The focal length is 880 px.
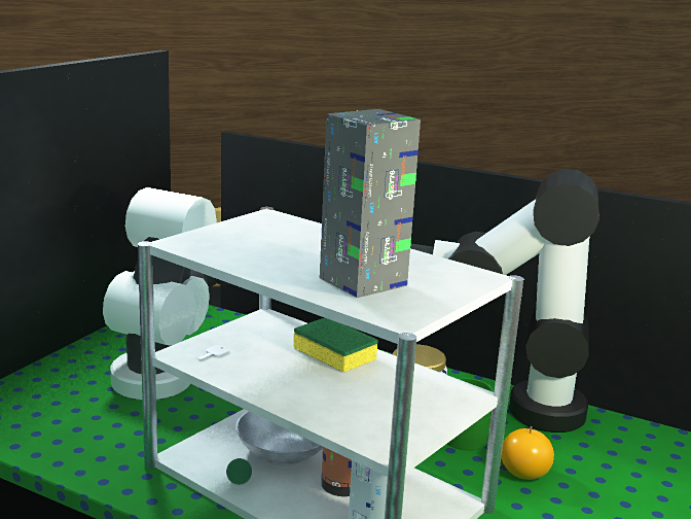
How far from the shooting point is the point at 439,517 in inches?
45.83

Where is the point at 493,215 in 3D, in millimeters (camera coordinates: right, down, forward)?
(287, -85, 1728)

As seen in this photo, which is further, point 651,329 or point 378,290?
point 651,329

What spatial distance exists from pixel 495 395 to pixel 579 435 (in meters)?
0.334

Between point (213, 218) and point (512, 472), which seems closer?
point (512, 472)

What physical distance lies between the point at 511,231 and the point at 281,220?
361 millimetres

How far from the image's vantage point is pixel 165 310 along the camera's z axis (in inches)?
54.72

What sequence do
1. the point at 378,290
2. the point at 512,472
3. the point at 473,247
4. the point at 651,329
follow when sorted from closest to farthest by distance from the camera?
the point at 378,290
the point at 512,472
the point at 473,247
the point at 651,329

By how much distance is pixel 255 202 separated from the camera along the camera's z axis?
6.475 feet

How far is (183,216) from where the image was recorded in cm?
139.6

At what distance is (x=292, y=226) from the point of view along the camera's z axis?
125.1 centimetres

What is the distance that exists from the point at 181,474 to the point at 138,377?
0.263 meters

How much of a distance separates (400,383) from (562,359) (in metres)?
0.533

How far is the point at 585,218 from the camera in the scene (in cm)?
130.1

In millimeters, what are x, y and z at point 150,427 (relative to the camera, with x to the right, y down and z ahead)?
(-275, 237, 1229)

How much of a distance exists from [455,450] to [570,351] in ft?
0.766

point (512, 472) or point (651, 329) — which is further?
point (651, 329)

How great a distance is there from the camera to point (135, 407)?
1411 mm

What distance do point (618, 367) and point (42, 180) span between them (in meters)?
1.110

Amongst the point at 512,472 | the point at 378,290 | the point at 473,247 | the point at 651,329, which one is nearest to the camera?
the point at 378,290

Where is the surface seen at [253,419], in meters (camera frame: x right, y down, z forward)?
(-0.138, 0.240, 1.316)

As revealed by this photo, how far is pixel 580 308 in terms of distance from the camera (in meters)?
1.378

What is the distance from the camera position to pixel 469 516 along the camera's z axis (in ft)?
3.840
